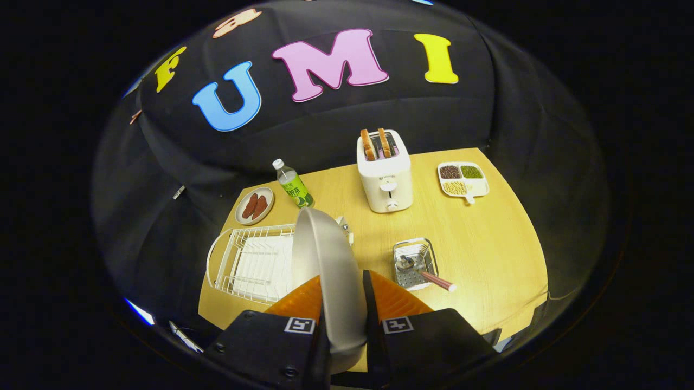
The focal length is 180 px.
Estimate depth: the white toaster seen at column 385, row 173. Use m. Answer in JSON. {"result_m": 0.365}
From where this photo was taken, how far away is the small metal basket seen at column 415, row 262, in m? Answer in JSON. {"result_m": 0.330}
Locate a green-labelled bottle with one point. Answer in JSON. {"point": [293, 187]}
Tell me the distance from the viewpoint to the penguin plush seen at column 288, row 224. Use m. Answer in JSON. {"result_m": null}
